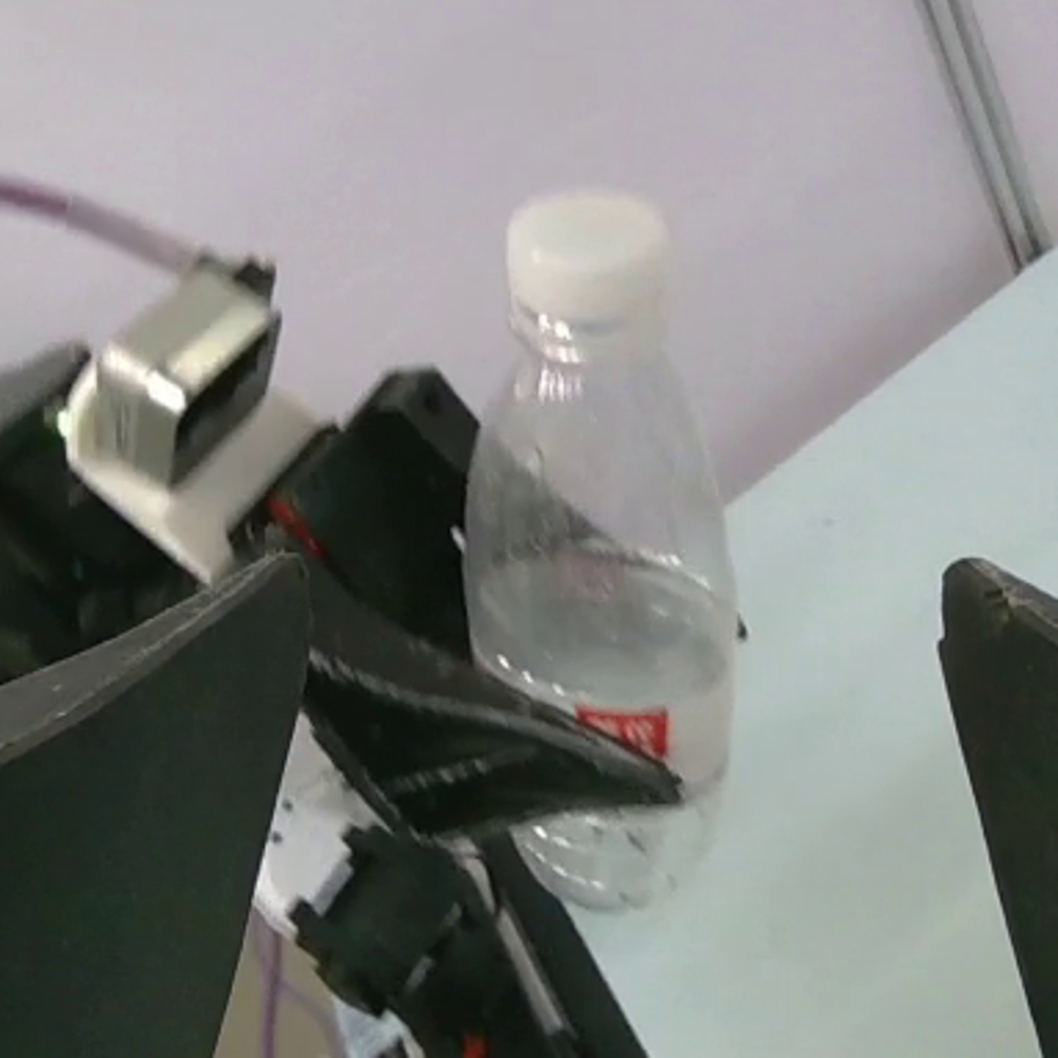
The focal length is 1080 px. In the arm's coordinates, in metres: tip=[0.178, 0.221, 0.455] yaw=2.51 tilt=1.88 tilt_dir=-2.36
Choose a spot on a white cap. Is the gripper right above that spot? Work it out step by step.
White cap: pixel (584, 249)
Spot straight below the gripper: below the image
Offset right in the image ≈ 0.000 m
Offset up in the image ≈ 0.081 m
Image right, in the arm's axes = (cos(yaw), sin(yaw)) = (cos(2.51), sin(2.51)) = (-0.807, 0.590)
Image up, in the arm's axes = (-sin(yaw), cos(yaw)) = (-0.590, -0.807)
Move = offset right × image right + offset up × image up = 0.000 × (-0.807, 0.590) + 0.081 × (-0.590, -0.807) = (-0.048, -0.065) m
Goal = tip + move = (0.178, 0.221) + (-0.048, -0.065) = (0.130, 0.156) m
Length of the move = √((-0.048)² + (-0.065)²) = 0.081 m
Lined up (within 0.02 m)? 0.081 ≥ 0.02, so no
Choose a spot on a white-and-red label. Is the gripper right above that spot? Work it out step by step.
White-and-red label: pixel (639, 727)
Spot straight below the gripper: below the image
Offset right in the image ≈ -0.044 m
Offset up in the image ≈ 0.074 m
Image right, in the arm's axes = (cos(yaw), sin(yaw)) = (cos(2.51), sin(2.51)) = (-0.807, 0.590)
Image up, in the arm's axes = (-sin(yaw), cos(yaw)) = (-0.590, -0.807)
Move = offset right × image right + offset up × image up = -0.044 × (-0.807, 0.590) + 0.074 × (-0.590, -0.807) = (-0.008, -0.086) m
Goal = tip + move = (0.178, 0.221) + (-0.008, -0.086) = (0.170, 0.135) m
Length of the move = √((-0.008)² + (-0.086)²) = 0.086 m
Lined up (within 0.02 m)? 0.086 ≥ 0.02, so no
